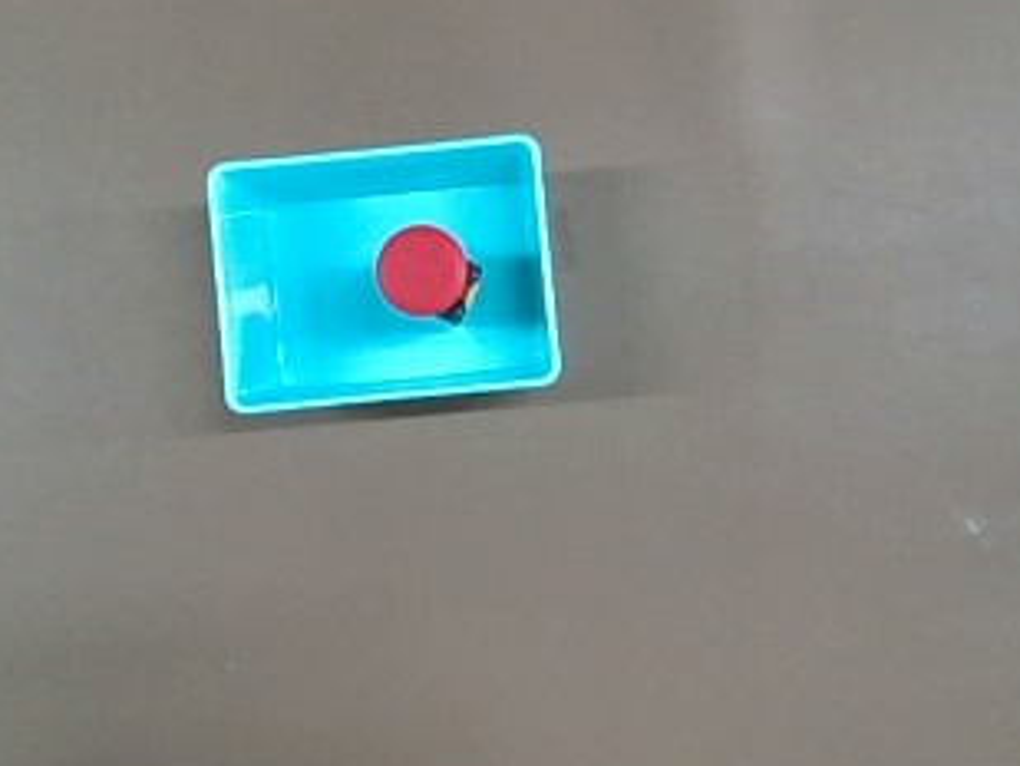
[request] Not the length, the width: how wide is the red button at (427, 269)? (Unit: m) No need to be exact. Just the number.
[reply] 0.04
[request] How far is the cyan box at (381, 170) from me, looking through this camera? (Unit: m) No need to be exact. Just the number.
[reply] 0.57
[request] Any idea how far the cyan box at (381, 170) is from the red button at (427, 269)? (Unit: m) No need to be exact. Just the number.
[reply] 0.07
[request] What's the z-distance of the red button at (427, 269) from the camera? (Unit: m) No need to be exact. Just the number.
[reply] 0.53
